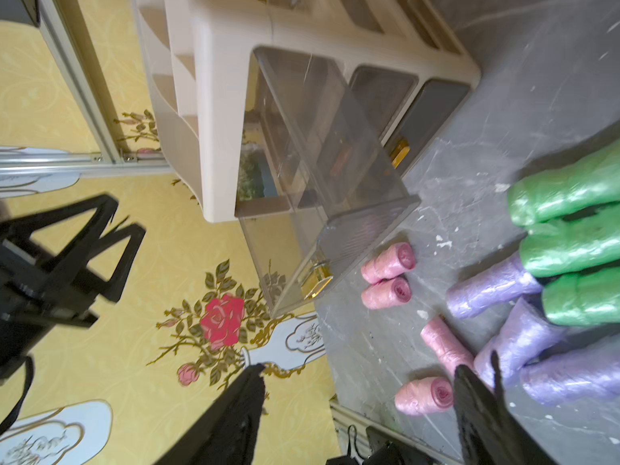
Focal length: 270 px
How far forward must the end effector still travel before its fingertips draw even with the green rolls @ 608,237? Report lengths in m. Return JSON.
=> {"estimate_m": 0.103}
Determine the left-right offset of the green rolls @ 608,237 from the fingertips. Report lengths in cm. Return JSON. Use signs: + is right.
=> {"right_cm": 17.7}
